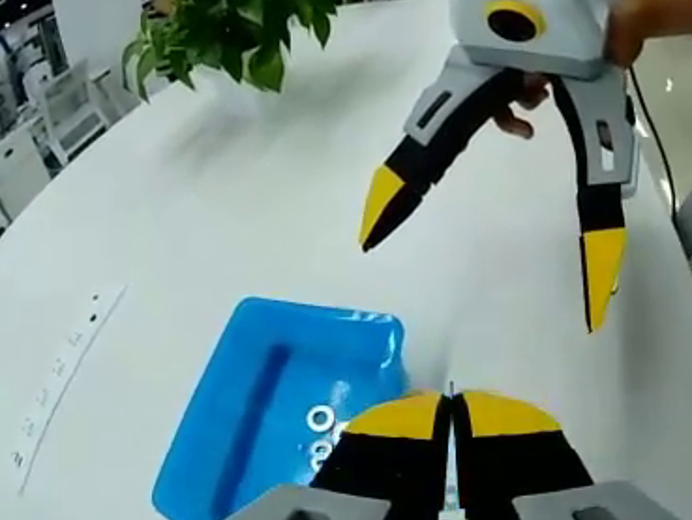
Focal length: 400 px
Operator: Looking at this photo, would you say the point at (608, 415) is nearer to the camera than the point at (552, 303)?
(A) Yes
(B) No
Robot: A
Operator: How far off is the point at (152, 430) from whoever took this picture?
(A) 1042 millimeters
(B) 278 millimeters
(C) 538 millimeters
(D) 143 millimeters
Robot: B
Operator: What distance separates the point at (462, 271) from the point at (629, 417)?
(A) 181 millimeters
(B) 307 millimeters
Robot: A
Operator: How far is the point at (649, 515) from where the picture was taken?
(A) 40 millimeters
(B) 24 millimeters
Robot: A
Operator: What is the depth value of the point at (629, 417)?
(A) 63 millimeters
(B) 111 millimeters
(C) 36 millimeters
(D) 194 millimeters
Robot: D
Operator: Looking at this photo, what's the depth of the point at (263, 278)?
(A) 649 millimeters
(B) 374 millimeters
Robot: B
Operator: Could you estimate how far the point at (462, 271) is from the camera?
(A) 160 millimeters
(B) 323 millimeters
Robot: B
